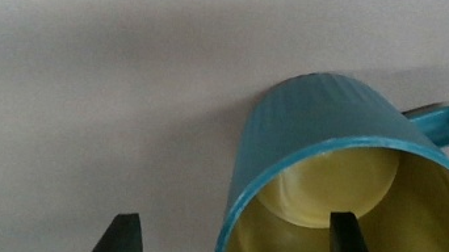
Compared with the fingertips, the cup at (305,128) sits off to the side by 0.021 m right.
